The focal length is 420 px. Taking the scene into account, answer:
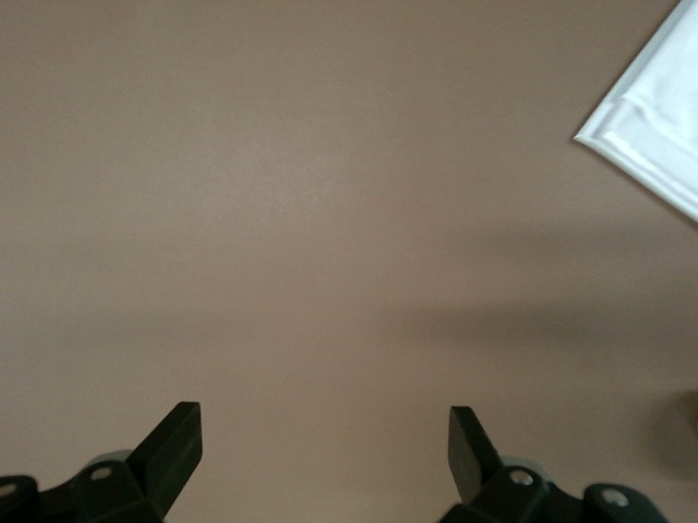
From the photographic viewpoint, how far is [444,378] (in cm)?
47.1

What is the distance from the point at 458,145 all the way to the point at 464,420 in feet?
1.147

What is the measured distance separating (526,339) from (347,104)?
12.44 inches

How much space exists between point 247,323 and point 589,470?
1.376ft

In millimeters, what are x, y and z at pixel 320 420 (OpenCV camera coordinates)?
(-37, 177, 485)

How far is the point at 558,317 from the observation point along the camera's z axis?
1.496 feet

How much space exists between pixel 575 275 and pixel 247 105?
0.390 m

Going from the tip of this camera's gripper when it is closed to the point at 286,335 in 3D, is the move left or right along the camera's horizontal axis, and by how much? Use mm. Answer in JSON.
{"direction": "left", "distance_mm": 63}

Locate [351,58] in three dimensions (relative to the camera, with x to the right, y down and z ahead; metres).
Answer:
(-0.001, -0.211, 0.426)

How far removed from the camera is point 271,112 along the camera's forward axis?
43.8cm

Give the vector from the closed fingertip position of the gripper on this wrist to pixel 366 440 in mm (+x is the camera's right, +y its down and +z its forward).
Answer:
(27, 139, 321)

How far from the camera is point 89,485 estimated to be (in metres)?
0.100

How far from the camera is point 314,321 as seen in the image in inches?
18.45

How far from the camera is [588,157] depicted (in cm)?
42.7

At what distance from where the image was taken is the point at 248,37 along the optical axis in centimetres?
43.1

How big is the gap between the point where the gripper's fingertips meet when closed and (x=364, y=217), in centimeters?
30.7

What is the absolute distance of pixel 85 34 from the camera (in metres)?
0.438

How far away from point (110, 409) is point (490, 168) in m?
0.504

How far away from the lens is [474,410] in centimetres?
47.5

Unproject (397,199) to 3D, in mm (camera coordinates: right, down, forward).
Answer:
(47, -69, 443)

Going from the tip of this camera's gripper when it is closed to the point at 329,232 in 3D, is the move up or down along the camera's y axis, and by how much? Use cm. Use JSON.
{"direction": "up", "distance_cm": 9.8}

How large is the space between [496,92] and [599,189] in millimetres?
146
